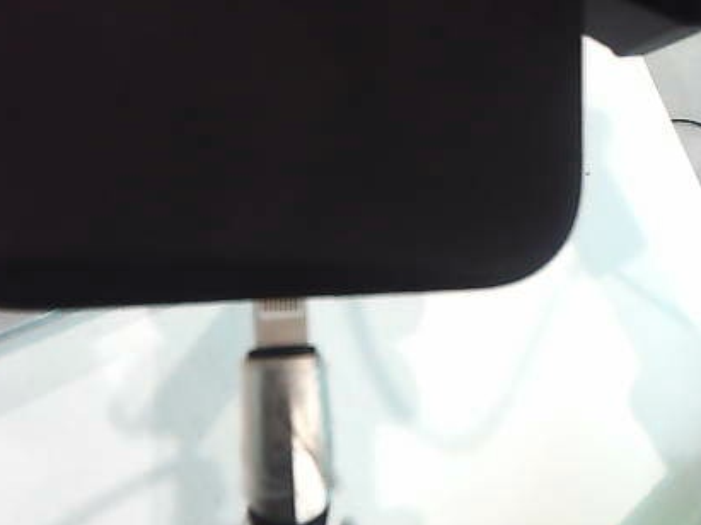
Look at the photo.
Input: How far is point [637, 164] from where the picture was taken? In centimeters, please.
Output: 37.5
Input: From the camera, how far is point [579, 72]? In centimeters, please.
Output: 9.3
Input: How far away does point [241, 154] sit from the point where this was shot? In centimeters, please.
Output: 8.1
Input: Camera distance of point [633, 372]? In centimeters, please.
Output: 33.9
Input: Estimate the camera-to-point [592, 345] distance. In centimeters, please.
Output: 32.7
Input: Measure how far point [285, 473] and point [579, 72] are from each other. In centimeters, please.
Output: 5.9
